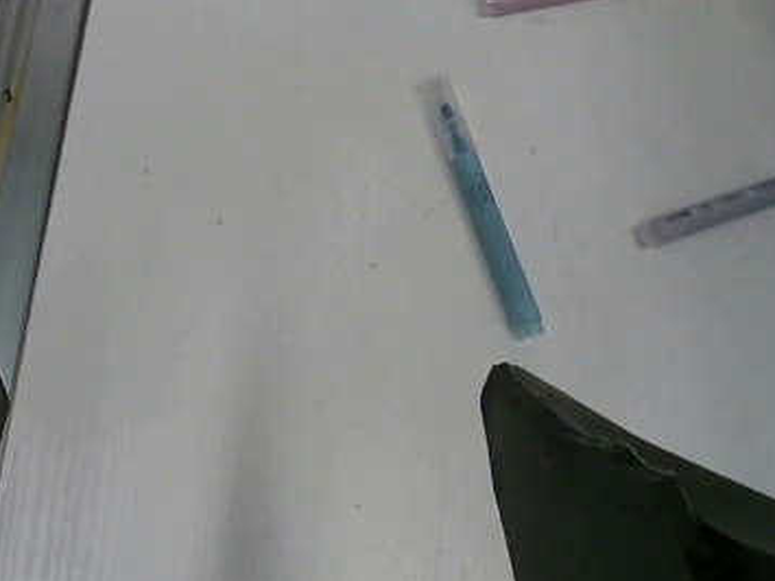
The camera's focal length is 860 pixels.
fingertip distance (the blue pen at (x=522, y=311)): 8.6 in
